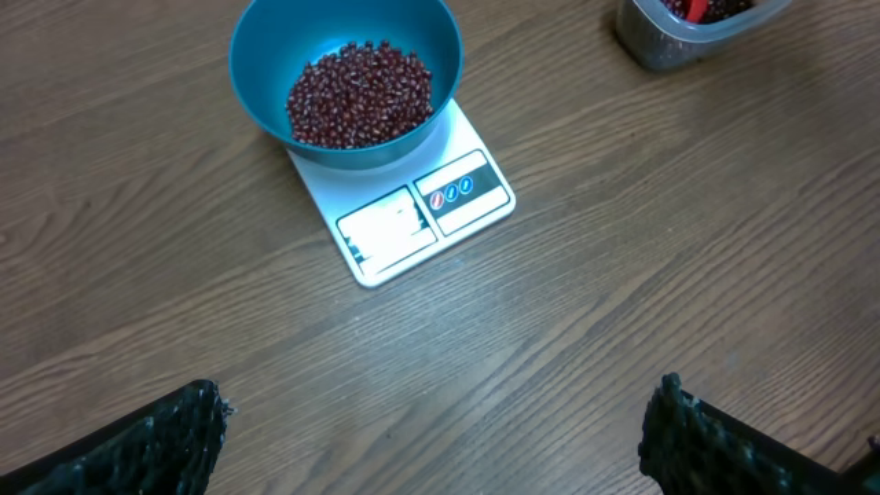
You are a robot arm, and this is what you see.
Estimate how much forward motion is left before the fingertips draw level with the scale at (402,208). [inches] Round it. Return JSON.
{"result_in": 11}

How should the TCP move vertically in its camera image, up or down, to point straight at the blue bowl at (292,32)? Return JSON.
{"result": "up"}

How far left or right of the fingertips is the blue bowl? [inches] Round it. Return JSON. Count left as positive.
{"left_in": 5}

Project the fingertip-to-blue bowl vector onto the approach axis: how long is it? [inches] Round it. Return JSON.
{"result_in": 13}

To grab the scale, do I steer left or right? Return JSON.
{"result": "left"}

